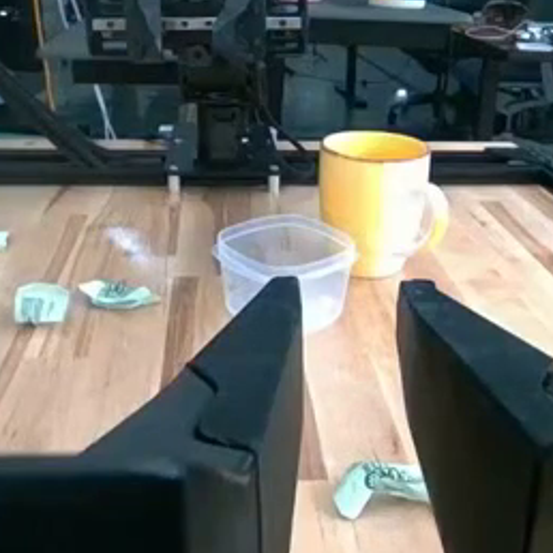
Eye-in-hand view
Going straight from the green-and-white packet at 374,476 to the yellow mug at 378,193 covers 22.8 centimetres.
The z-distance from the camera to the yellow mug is 52.0 centimetres.
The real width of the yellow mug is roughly 9.7 centimetres.
